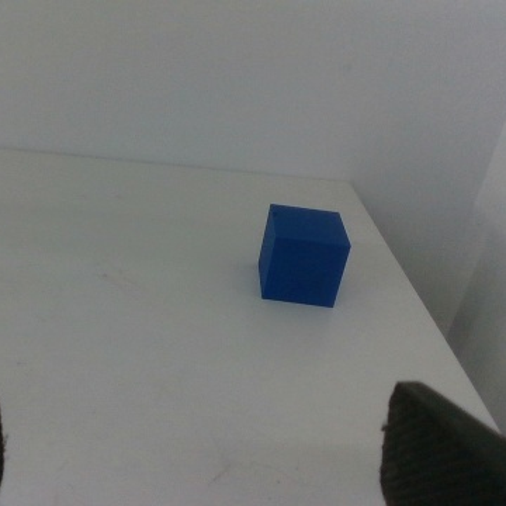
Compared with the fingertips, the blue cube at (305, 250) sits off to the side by 3.5 inches to the right.
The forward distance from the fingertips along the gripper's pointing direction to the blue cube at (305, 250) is 12.0 inches.
